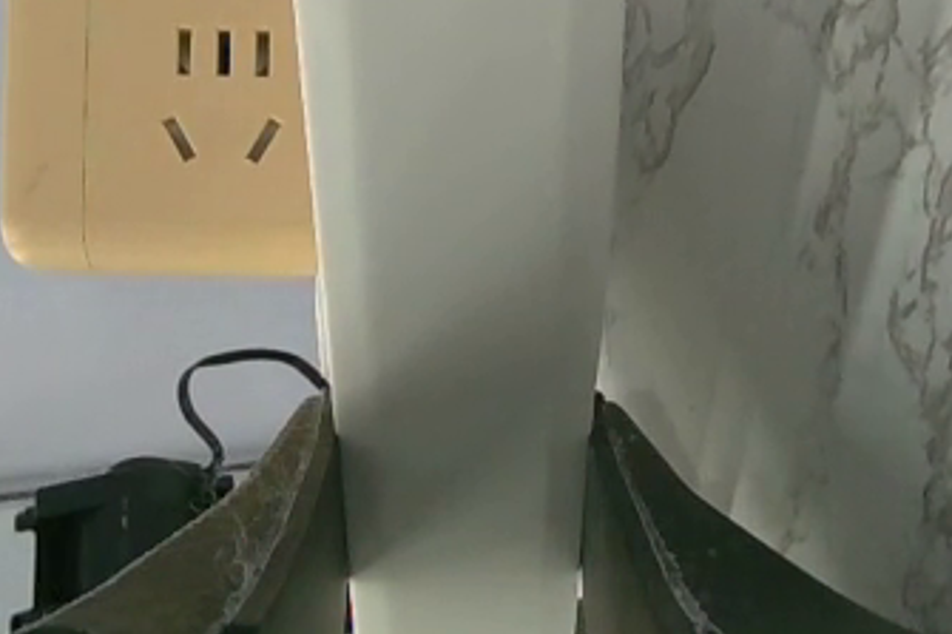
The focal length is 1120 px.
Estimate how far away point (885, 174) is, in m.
0.11
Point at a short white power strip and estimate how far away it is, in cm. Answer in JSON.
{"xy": [450, 9], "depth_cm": 9.9}
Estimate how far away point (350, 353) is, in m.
0.12
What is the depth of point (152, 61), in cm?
18.3
